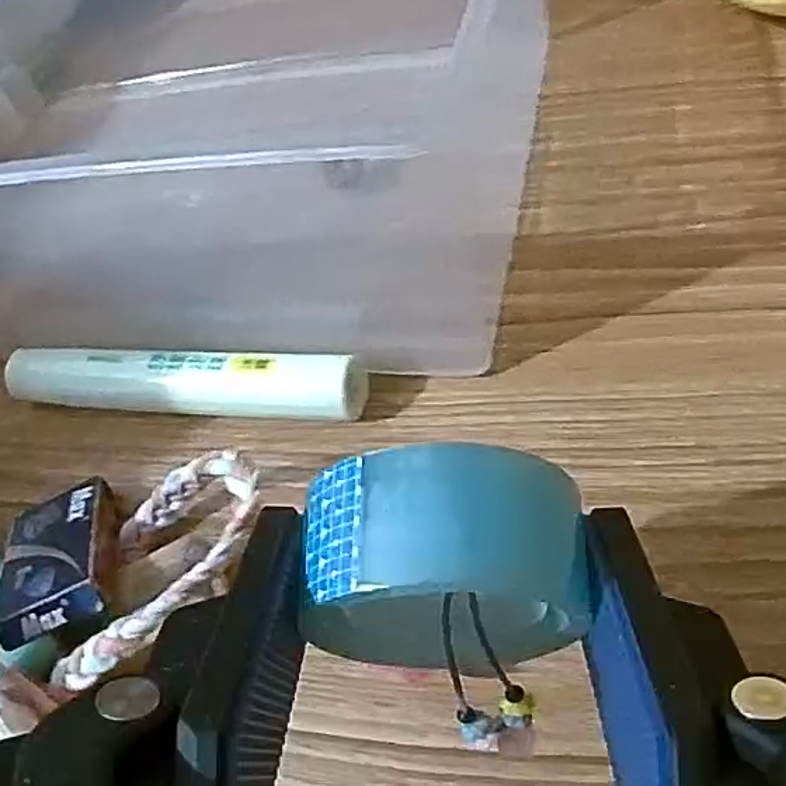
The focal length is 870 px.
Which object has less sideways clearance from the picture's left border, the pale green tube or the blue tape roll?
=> The pale green tube.
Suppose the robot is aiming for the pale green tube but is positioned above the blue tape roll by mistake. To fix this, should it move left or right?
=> Left.
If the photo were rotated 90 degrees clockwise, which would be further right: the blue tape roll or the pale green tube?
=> The pale green tube.
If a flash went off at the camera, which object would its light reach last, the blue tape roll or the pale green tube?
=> The pale green tube.
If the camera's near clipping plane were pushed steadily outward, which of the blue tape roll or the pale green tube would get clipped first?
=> The blue tape roll.
